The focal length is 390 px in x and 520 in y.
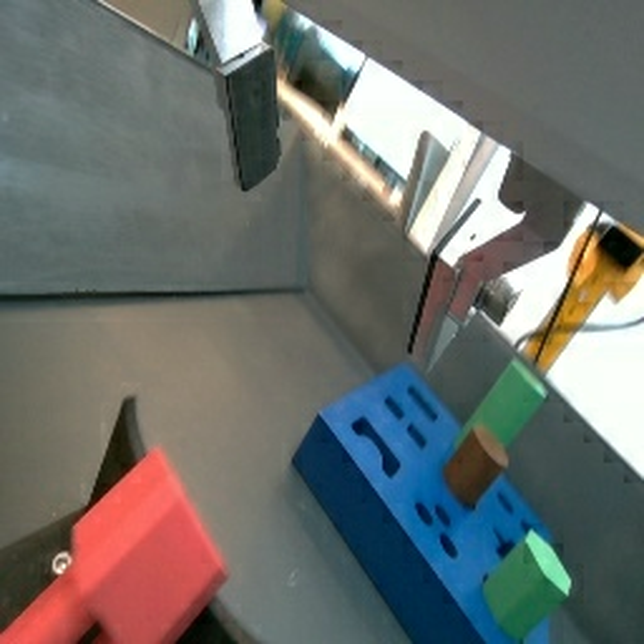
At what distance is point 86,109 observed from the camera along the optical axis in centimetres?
35.2

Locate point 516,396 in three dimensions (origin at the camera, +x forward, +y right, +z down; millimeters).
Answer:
(415, 215, 59)

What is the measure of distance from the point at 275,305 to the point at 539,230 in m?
0.474

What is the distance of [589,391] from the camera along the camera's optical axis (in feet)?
3.358

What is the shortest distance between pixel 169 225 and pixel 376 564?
0.322m

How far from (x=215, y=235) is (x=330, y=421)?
233mm

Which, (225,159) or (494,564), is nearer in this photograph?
(494,564)

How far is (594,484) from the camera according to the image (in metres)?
0.466

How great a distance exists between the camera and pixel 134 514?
148mm

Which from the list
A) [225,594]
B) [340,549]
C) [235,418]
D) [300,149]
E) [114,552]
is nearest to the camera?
[114,552]

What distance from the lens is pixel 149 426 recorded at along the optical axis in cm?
30.0

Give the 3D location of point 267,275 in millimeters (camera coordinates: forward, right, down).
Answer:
(555, -66, -49)

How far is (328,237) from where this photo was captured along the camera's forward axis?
0.631m

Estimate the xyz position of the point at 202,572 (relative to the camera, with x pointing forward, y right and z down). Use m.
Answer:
(0.158, -0.045, 0.076)

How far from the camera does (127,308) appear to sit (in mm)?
368

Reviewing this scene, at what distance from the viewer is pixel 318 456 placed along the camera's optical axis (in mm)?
351

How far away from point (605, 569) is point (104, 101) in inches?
26.05

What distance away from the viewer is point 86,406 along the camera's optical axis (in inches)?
11.02

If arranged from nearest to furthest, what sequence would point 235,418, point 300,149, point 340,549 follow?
point 340,549 < point 235,418 < point 300,149

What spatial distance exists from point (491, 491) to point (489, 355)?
14.2cm

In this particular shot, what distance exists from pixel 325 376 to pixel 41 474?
1.062 feet

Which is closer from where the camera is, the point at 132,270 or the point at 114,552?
the point at 114,552

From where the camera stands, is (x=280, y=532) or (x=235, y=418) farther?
(x=235, y=418)
